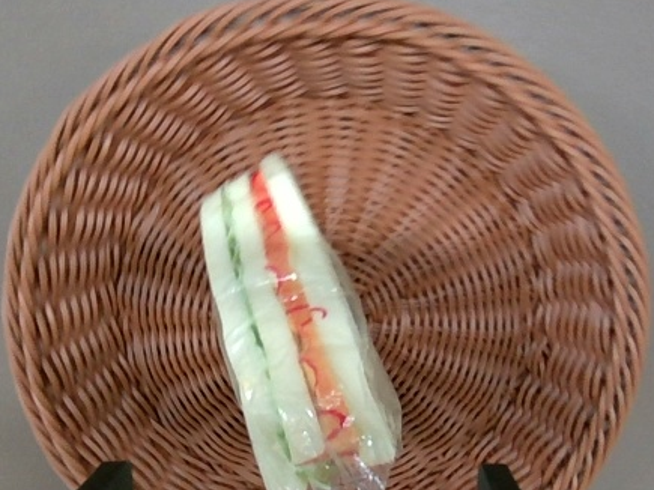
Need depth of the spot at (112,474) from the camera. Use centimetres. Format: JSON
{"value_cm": 13.6}
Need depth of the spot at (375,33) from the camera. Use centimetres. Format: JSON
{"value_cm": 23.8}
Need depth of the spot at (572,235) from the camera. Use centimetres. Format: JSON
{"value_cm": 26.6}
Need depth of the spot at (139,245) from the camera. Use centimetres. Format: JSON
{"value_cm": 30.2}
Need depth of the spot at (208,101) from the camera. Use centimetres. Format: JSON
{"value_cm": 27.5}
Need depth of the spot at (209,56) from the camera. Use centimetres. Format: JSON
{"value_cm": 24.9}
